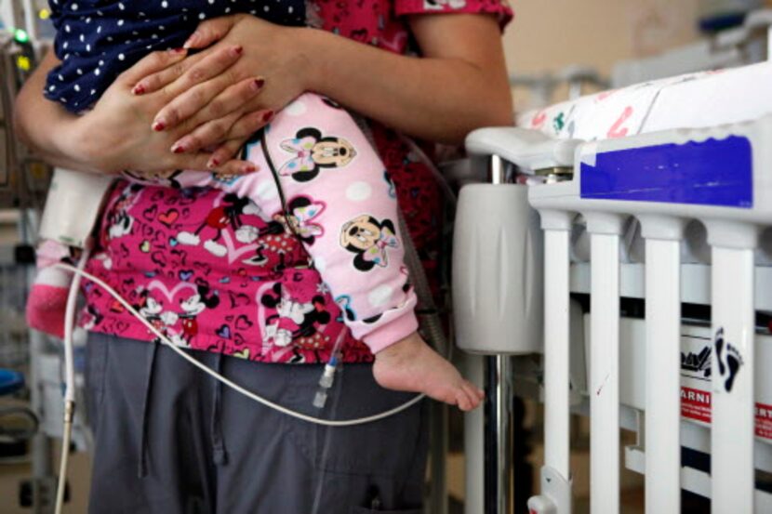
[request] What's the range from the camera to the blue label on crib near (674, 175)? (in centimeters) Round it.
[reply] approx. 125cm
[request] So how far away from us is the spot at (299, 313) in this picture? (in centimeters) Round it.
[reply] approx. 152cm
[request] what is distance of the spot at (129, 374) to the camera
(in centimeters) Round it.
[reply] approx. 162cm
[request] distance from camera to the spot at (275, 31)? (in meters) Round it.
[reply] approx. 1.55m
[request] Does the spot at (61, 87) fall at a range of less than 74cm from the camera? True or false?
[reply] false
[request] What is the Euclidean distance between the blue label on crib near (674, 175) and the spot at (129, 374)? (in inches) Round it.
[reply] approx. 29in
